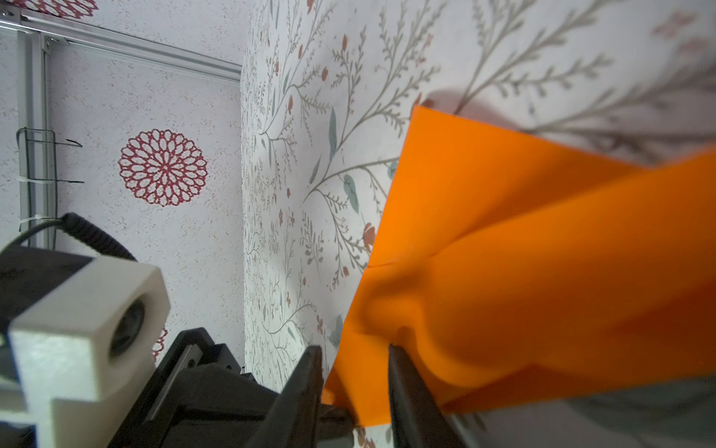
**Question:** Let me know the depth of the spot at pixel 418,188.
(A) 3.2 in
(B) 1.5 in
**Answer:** (A)

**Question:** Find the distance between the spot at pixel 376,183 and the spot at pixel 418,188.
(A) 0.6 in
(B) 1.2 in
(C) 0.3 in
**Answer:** (B)

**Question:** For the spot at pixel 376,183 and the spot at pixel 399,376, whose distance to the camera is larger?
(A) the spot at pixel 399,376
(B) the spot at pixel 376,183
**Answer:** (B)

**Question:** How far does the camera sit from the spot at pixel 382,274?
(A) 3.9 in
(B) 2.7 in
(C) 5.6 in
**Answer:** (A)

